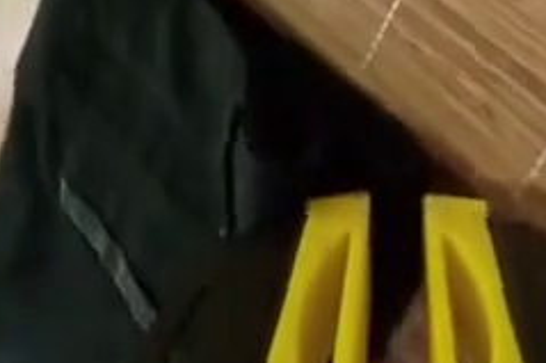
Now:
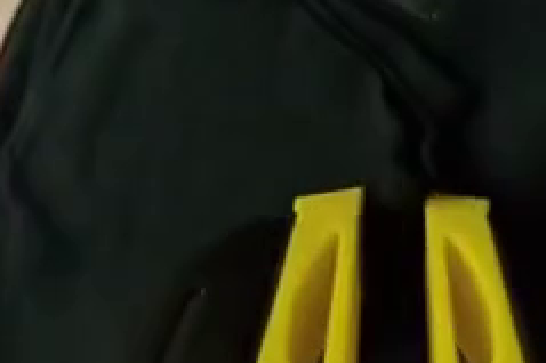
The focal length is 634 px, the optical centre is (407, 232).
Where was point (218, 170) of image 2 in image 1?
out of view
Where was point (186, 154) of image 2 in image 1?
out of view
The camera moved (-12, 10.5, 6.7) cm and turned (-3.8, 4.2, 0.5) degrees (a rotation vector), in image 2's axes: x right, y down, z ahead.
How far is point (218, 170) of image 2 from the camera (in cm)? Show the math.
Match in image 1: out of view, so can't triangulate
Depth ≈ 23.6 cm
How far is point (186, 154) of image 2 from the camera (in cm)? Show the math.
Match in image 1: out of view, so can't triangulate
Depth ≈ 24.3 cm
